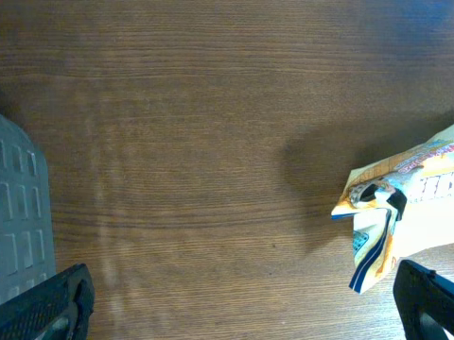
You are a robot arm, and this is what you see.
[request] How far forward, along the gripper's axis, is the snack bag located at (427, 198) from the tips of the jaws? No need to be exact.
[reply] Around 7 in forward.
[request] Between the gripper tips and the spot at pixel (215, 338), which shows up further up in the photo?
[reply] The gripper tips are further up in the photo.
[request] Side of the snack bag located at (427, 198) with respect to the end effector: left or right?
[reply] The answer is right.
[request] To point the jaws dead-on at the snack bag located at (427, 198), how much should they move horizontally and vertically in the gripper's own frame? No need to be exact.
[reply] Move 7 in right and 3 in down.
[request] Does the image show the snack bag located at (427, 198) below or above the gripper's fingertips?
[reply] The snack bag located at (427, 198) appears above the gripper's fingertips in the image.
